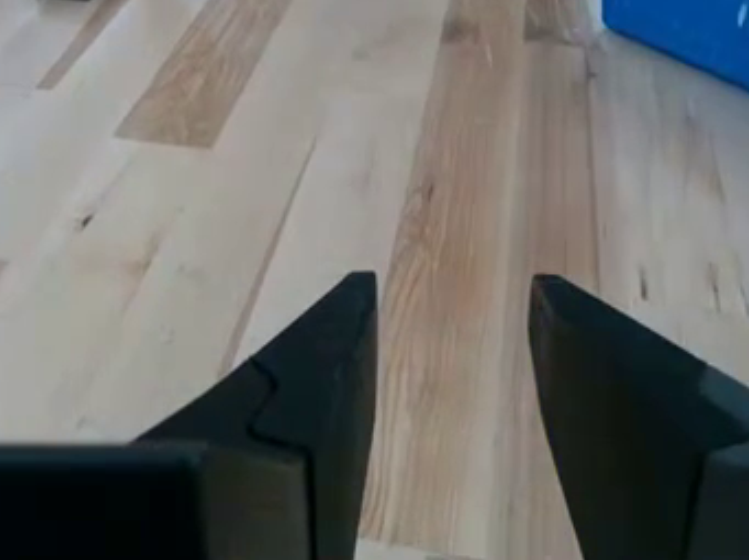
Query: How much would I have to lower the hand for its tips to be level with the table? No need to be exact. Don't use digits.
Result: One hundred nineteen millimetres
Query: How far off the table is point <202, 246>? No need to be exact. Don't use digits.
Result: Zero millimetres
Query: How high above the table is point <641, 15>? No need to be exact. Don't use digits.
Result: Nineteen millimetres
